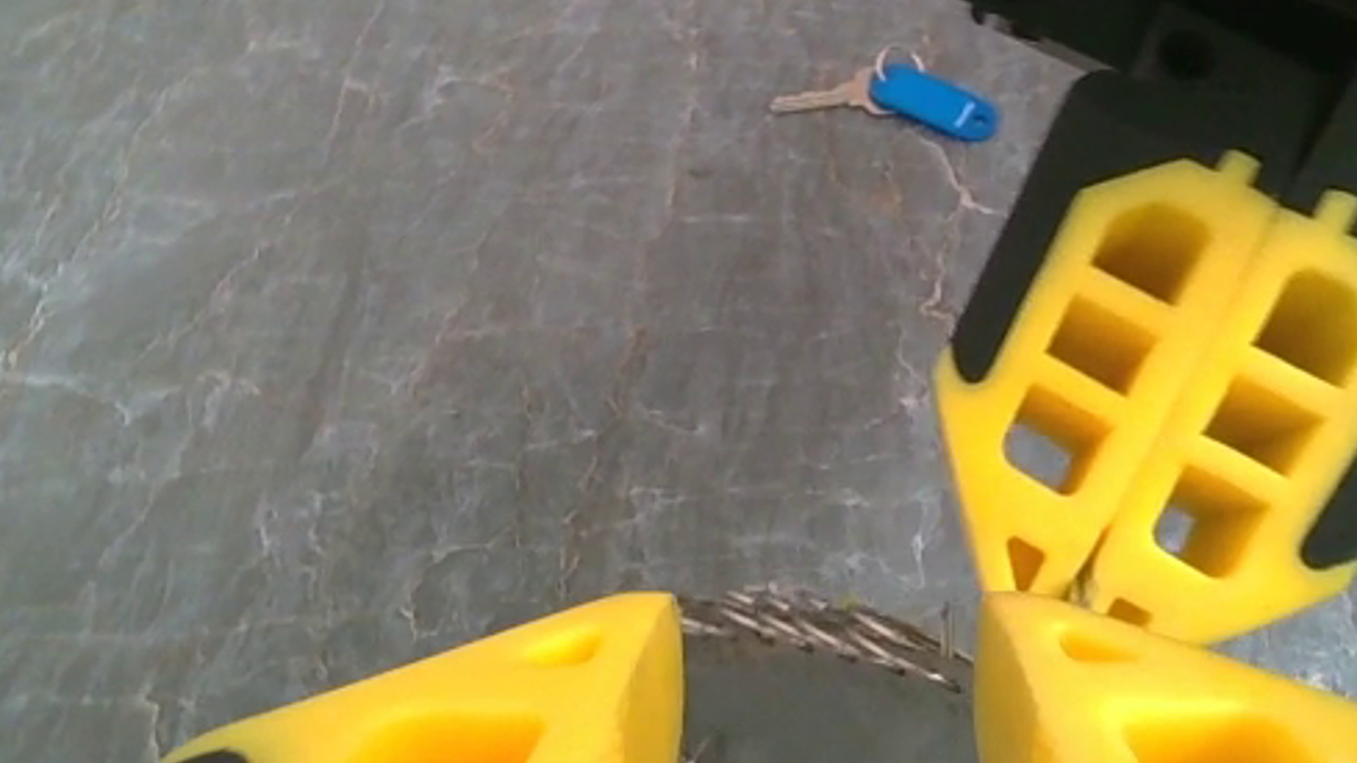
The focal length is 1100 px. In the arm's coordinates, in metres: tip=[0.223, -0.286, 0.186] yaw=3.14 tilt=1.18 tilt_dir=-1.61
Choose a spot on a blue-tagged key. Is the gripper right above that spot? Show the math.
Blue-tagged key: pixel (931, 101)
Spot straight below the gripper: below the picture
Error right in the picture: about 0.050 m
Error up in the picture: about 0.262 m
Picture right, in the arm's axes = (cos(yaw), sin(yaw)) = (cos(3.14), sin(3.14)) = (-1.000, 0.002)
Picture up, in the arm's axes = (-sin(yaw), cos(yaw)) = (-0.002, -1.000)
Move = error right * picture right + error up * picture up = 0.050 * (-1.000, 0.002) + 0.262 * (-0.002, -1.000) = (-0.051, -0.262) m
Goal = tip + move = (0.223, -0.286) + (-0.051, -0.262) = (0.172, -0.548) m
Distance to move = sqrt((-0.051)^2 + (-0.262)^2) = 0.267 m
Lined up (within 0.02 m)? 0.267 >= 0.02, so no
